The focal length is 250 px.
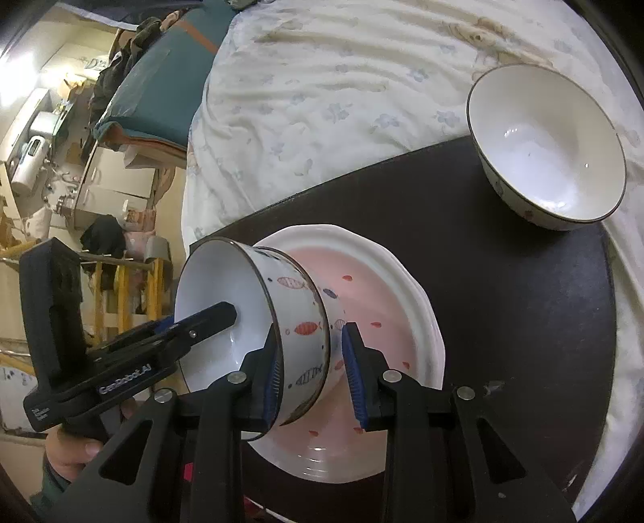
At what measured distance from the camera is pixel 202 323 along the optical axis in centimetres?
14.4

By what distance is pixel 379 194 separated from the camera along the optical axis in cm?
19.2

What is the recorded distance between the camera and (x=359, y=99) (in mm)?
215

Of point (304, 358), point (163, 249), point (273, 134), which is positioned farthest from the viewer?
point (163, 249)

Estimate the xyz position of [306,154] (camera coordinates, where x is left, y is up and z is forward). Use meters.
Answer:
(0.006, 0.121, 0.246)

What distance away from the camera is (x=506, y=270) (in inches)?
5.04

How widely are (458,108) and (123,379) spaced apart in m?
0.297

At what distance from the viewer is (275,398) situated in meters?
0.076

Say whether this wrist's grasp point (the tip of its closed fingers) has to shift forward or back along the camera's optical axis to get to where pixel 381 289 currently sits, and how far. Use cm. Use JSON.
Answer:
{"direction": "forward", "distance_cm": 2.0}

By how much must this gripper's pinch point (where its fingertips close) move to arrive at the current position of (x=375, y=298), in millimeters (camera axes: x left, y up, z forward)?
(-40, 17, 28)

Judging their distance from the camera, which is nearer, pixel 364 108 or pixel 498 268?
pixel 498 268

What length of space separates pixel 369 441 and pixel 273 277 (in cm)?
13.1

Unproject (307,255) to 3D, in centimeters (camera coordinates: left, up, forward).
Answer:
(0.3, 0.9, 18.3)

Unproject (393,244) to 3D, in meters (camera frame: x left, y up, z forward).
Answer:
(-0.061, 0.018, 0.180)

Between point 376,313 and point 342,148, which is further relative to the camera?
point 342,148

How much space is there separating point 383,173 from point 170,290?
160.0 cm

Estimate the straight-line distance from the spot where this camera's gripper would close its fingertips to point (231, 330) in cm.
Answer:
7.4

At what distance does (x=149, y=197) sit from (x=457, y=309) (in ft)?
8.894

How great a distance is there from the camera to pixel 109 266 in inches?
57.21

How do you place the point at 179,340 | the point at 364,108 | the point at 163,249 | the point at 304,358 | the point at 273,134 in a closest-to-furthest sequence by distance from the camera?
the point at 304,358
the point at 179,340
the point at 364,108
the point at 273,134
the point at 163,249

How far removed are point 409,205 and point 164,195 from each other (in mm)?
2264

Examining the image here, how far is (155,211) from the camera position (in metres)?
1.961

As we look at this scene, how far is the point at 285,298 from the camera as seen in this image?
106 millimetres

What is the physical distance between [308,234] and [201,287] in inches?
3.28

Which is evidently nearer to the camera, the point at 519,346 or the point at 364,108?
the point at 519,346

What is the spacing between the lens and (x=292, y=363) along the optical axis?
0.320ft

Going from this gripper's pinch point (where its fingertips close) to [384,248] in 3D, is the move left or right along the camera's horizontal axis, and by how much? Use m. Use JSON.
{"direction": "right", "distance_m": 0.040}
